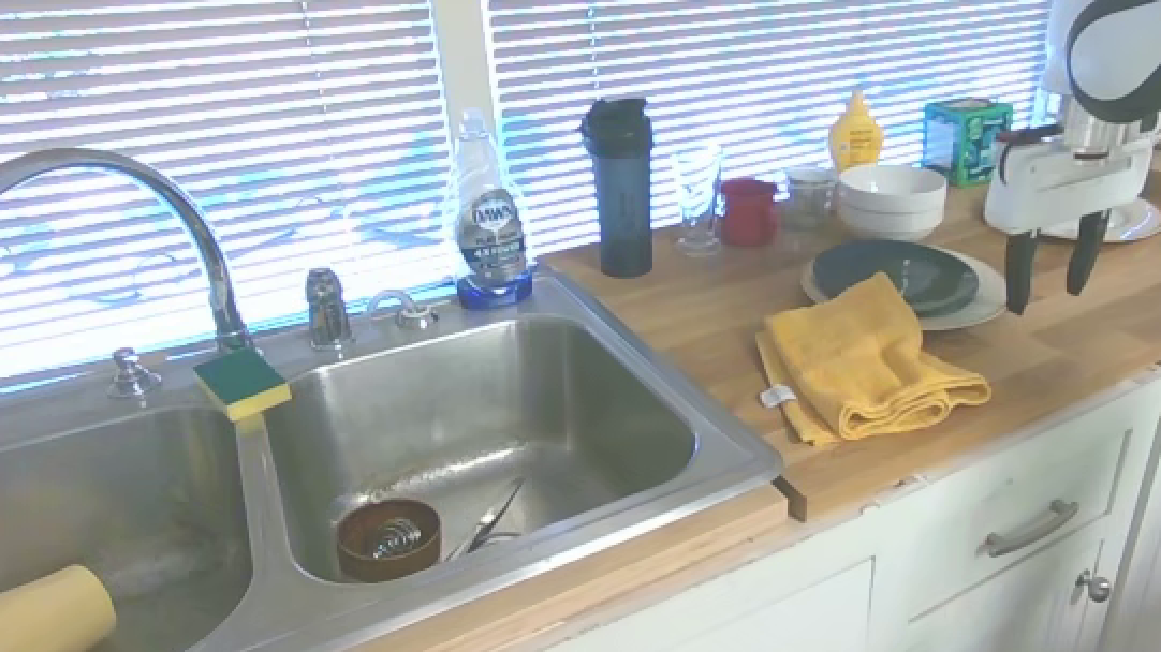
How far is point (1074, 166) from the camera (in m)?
0.813
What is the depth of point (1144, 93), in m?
0.640
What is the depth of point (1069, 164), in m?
0.805
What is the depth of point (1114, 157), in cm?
83.9
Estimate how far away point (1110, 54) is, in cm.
64.4
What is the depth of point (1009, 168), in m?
0.785
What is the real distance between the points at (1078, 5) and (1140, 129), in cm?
14.9
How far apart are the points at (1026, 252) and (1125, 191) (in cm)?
13.3
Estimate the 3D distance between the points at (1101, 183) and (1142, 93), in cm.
21.5
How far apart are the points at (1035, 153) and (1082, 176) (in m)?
0.080
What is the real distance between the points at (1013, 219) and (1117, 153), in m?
0.139
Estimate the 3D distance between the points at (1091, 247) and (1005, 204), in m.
0.159
